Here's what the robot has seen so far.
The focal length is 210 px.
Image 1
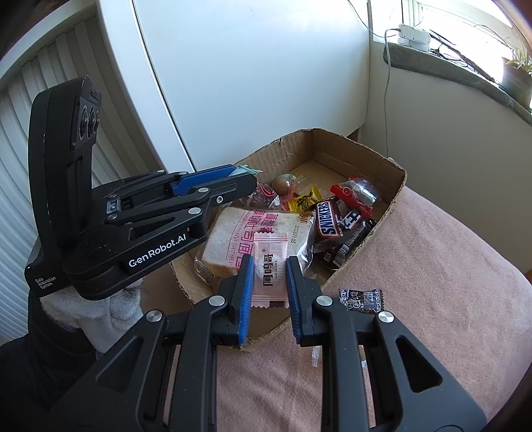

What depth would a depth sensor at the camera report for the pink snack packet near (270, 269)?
~12.0 centimeters
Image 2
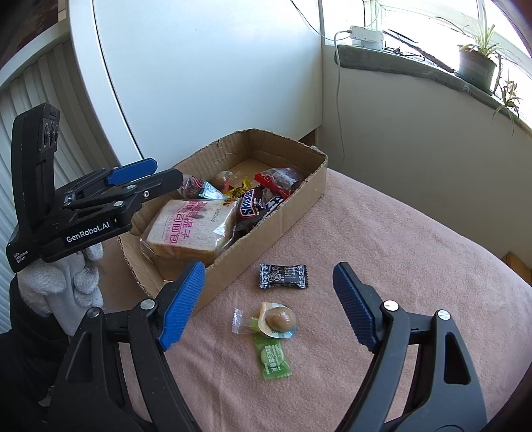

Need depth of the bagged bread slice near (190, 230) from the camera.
~20.6 centimeters
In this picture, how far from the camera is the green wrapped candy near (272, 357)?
~15.0 centimeters
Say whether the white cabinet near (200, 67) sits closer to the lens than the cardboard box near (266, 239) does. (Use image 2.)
no
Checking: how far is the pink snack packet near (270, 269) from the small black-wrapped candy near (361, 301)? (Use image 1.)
~11.5 centimeters
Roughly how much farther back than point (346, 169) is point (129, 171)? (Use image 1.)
~5.5 centimeters
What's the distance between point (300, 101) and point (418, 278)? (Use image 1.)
~38.1 centimeters
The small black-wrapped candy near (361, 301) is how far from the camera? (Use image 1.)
~17.0 centimeters
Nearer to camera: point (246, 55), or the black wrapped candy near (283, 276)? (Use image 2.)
the black wrapped candy near (283, 276)
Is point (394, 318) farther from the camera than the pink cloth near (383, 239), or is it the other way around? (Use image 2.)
the pink cloth near (383, 239)
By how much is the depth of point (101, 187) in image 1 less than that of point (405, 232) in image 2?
10.2 centimeters
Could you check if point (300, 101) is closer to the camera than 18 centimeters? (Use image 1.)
no
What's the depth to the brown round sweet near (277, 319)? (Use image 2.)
~16.3 centimeters
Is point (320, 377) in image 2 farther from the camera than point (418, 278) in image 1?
no
